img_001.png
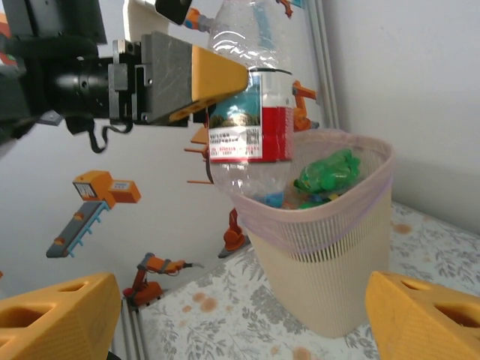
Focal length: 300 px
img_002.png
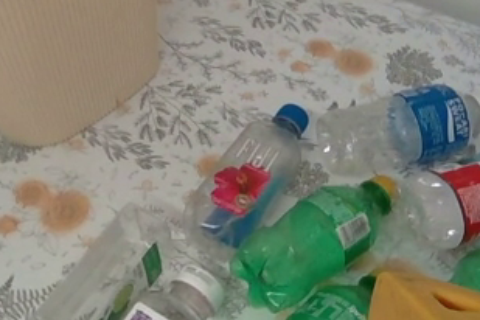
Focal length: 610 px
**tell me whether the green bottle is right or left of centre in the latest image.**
right

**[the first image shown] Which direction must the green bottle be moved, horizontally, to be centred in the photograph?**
left

